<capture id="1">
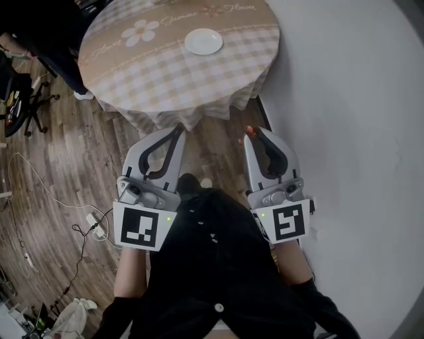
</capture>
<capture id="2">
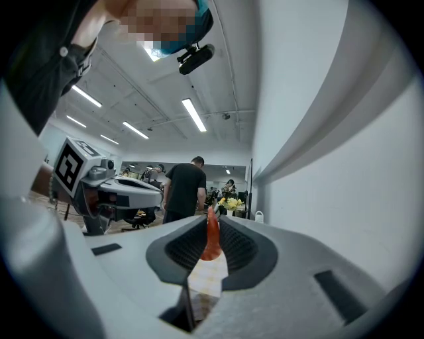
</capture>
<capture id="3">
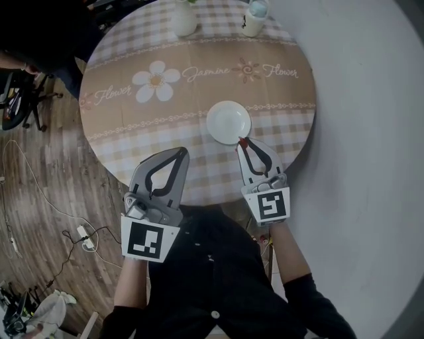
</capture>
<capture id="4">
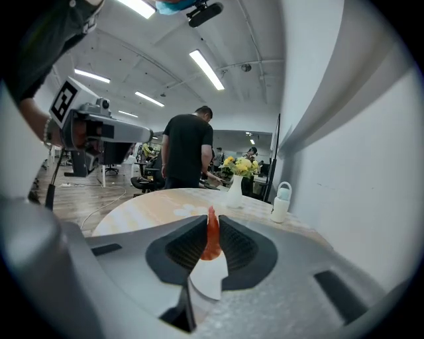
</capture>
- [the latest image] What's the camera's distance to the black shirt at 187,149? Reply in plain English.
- It's 86.4cm away.
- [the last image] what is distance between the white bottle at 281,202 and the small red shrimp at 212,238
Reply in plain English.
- Estimated: 51.6cm.
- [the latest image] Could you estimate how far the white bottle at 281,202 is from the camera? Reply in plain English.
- 45.0cm or so.
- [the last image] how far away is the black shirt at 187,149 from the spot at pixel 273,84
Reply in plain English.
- approx 274.2cm
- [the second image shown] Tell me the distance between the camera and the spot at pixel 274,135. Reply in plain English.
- The camera is 86.5cm from the spot at pixel 274,135.
